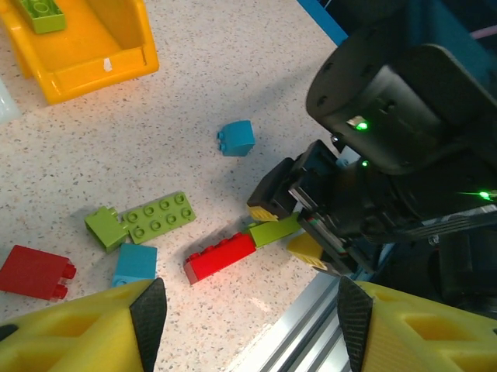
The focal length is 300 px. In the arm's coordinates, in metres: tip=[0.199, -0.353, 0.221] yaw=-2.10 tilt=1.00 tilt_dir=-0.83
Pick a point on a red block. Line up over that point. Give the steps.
Red block: at (33, 273)
Spot straight below the gripper: (157, 320)
Error right in the picture ≈ -0.096 m
Error up in the picture ≈ 0.028 m
Picture right, in the arm's axes = (cos(yaw), sin(yaw)) = (cos(-2.10), sin(-2.10)) = (-0.505, -0.863)
Picture up, in the arm's axes = (-sin(yaw), cos(yaw)) = (0.863, -0.505)
Move = error right * picture right + error up * picture up = -0.096 * (-0.505, -0.863) + 0.028 * (0.863, -0.505) = (0.073, 0.069) m
Goal = tip + move = (0.199, -0.353) + (0.073, 0.069) = (0.272, -0.284) m
Distance to move = sqrt(0.073^2 + 0.069^2) = 0.100 m
Lined up before moving (within 0.02 m)? 0.100 >= 0.02, so no
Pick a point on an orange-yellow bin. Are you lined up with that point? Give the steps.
Orange-yellow bin: at (101, 39)
Spot straight below the gripper: (157, 320)
Error right in the picture ≈ -0.107 m
Error up in the picture ≈ 0.300 m
Picture right, in the arm's axes = (cos(yaw), sin(yaw)) = (cos(-2.10), sin(-2.10)) = (-0.505, -0.863)
Picture up, in the arm's axes = (-sin(yaw), cos(yaw)) = (0.863, -0.505)
Move = error right * picture right + error up * picture up = -0.107 * (-0.505, -0.863) + 0.300 * (0.863, -0.505) = (0.313, -0.059) m
Goal = tip + move = (0.199, -0.353) + (0.313, -0.059) = (0.512, -0.412) m
Distance to move = sqrt(0.313^2 + (-0.059)^2) = 0.319 m
Lined up (within 0.02 m)? 0.319 >= 0.02, so no
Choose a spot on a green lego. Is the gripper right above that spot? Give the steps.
Green lego: at (149, 221)
Spot straight below the gripper: (157, 320)
Error right in the picture ≈ -0.020 m
Error up in the picture ≈ 0.086 m
Picture right, in the arm's axes = (cos(yaw), sin(yaw)) = (cos(-2.10), sin(-2.10)) = (-0.505, -0.863)
Picture up, in the arm's axes = (-sin(yaw), cos(yaw)) = (0.863, -0.505)
Move = error right * picture right + error up * picture up = -0.020 * (-0.505, -0.863) + 0.086 * (0.863, -0.505) = (0.084, -0.026) m
Goal = tip + move = (0.199, -0.353) + (0.084, -0.026) = (0.283, -0.379) m
Distance to move = sqrt(0.084^2 + (-0.026)^2) = 0.088 m
Lined up (within 0.02 m)? 0.088 >= 0.02, so no
